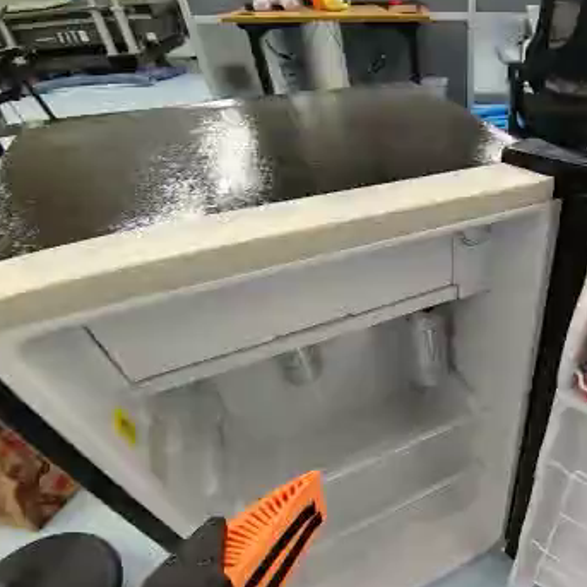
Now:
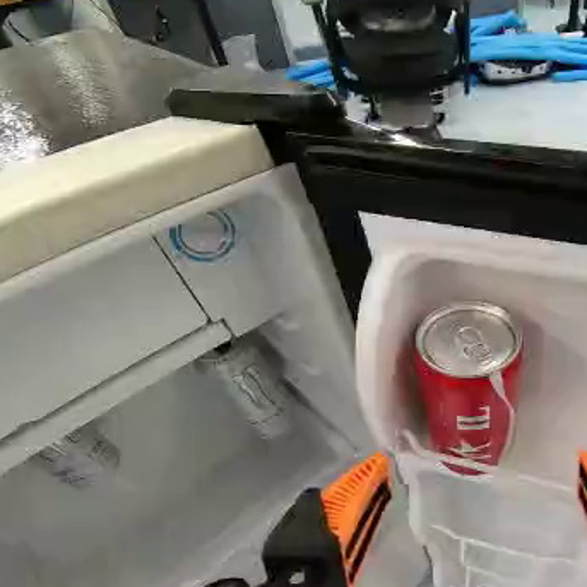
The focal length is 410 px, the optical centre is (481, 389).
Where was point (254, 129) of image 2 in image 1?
[552, 178]
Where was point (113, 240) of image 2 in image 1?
[471, 222]
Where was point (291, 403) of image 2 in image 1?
[445, 365]
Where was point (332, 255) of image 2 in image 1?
[553, 257]
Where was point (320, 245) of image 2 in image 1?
[551, 249]
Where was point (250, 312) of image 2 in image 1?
[472, 285]
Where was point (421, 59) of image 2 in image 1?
[586, 119]
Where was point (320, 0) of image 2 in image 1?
[517, 62]
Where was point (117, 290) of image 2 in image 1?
[423, 251]
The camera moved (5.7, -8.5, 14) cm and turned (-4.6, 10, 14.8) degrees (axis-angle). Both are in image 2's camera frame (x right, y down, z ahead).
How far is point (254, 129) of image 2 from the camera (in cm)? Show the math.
Same point in image 1: (552, 178)
Lens distortion: small
With the camera's turn undone = (552, 178) rotated by (4.6, -10, -14.8) degrees = (419, 133)
Shift in x = 419 - 254 = 165 px
Pixels from centre = 419 - 481 = -62 px
Depth = (focal length * move right - pixels from centre * move ahead) / shift = (410 * 5.7 - (-62) * 14) / 165 = (2337 - (-868)) / 165 = 3205 / 165 = 19.4 cm
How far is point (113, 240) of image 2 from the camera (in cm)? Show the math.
Same point in image 1: (471, 222)
Lens distortion: small
With the camera's turn undone = (471, 222) rotated by (4.6, -10, -14.8) degrees = (347, 195)
Shift in x = 347 - 113 = 234 px
Pixels from centre = 347 - 481 = -134 px
Depth = (focal length * move right - pixels from centre * move ahead) / shift = (410 * 5.7 - (-134) * 14) / 234 = (2337 - (-1876)) / 234 = 4213 / 234 = 18.0 cm
